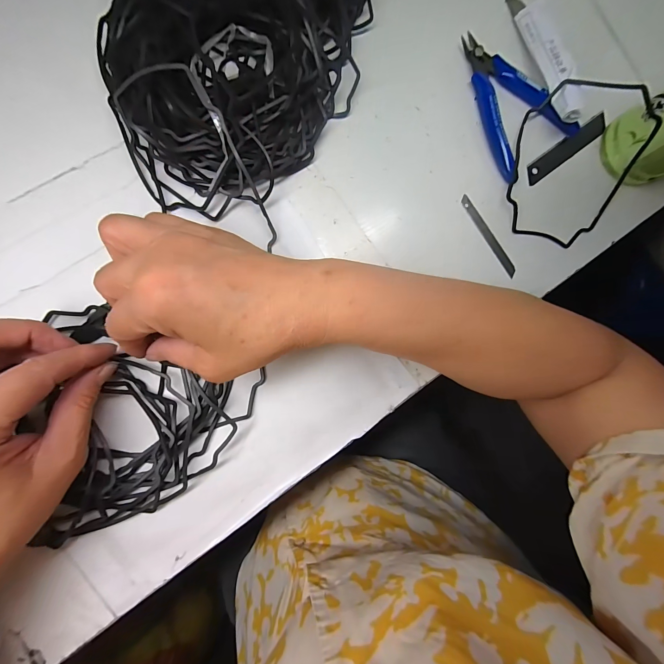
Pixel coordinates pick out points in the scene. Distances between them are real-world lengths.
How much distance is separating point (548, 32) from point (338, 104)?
187mm

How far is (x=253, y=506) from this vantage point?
0.716 ft

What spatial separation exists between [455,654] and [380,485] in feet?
0.700

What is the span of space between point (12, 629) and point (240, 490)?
0.527ft

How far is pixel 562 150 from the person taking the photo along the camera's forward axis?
270 millimetres

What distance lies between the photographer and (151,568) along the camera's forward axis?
8.20 inches

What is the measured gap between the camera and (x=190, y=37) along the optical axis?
0.641 ft

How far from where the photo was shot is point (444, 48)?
9.94 inches

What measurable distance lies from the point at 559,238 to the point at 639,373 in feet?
0.411

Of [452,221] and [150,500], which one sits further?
[452,221]

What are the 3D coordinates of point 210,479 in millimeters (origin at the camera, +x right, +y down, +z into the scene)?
(-86, 105, 217)

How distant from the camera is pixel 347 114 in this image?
0.243 m

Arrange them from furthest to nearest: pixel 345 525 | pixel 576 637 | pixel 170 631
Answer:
pixel 170 631 → pixel 345 525 → pixel 576 637

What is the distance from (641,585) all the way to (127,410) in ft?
1.050

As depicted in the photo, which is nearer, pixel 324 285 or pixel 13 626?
pixel 324 285

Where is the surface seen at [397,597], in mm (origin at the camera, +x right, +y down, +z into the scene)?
(44, 176, 202)

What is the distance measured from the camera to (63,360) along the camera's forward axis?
166 millimetres

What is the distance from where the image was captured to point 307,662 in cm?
19.2

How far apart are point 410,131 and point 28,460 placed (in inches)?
13.08

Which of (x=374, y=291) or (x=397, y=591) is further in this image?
(x=397, y=591)

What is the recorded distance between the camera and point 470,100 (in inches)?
10.04

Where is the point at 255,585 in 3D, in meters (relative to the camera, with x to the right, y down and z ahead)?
(-0.086, 0.287, 0.345)

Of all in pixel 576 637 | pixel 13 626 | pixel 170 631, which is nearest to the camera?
pixel 576 637
